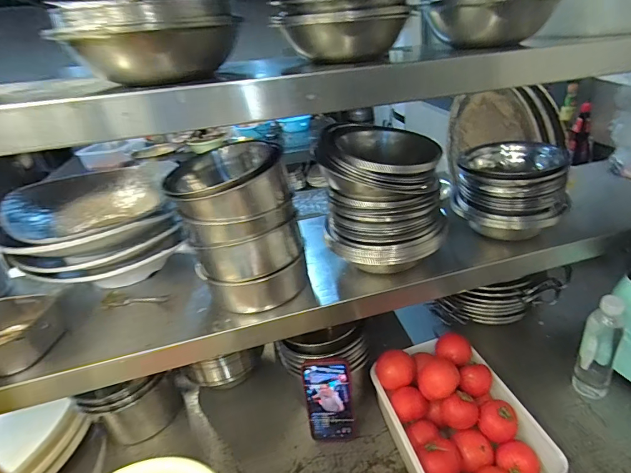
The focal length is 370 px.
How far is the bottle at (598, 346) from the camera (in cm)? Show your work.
Edges: (612, 294), (586, 397)
Actual span parallel to the image plane ≈ 19.2 cm
Apparent span = sqrt((612 - 586)^2 + (397 - 294)^2) = 106 px
Distance = focal length * actual span / apparent span = 370 * 19.2 / 106 = 67.0 cm
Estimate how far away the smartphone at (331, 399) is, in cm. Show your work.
Edges: (324, 359), (332, 440)
Actual span parallel to the image plane ≈ 13.9 cm
Apparent span = sqrt((332 - 324)^2 + (440 - 359)^2) = 81 px
Distance = focal length * actual span / apparent span = 370 * 13.9 / 81 = 63.5 cm
